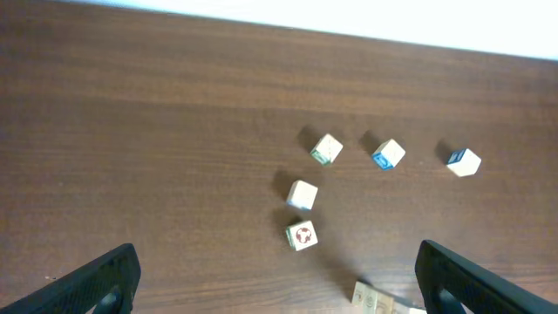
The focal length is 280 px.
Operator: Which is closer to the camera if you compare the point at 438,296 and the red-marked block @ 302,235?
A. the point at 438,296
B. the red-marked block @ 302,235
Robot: A.
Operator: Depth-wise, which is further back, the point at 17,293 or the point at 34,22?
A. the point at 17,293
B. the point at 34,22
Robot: B.
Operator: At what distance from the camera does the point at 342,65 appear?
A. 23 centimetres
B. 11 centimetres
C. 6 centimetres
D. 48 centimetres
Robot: D.
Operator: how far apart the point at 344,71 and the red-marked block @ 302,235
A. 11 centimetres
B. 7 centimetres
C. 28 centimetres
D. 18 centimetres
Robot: C.
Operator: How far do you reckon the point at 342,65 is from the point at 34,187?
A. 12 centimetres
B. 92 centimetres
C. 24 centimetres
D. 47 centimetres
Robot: D.
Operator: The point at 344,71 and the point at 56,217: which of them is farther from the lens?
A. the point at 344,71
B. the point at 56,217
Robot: A.
